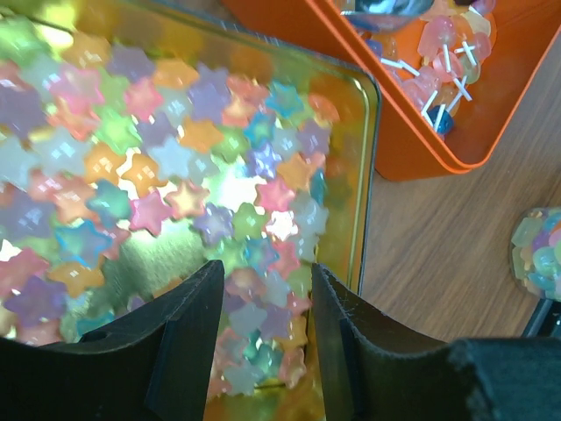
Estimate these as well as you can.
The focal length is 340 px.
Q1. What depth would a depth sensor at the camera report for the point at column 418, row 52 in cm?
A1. ~24.1 cm

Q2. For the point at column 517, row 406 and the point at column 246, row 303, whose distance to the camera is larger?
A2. The point at column 246, row 303

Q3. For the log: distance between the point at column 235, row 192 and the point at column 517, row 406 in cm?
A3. ~15.9 cm

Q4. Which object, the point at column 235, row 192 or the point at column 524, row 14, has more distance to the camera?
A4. The point at column 524, row 14

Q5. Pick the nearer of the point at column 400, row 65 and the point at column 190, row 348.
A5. The point at column 190, row 348

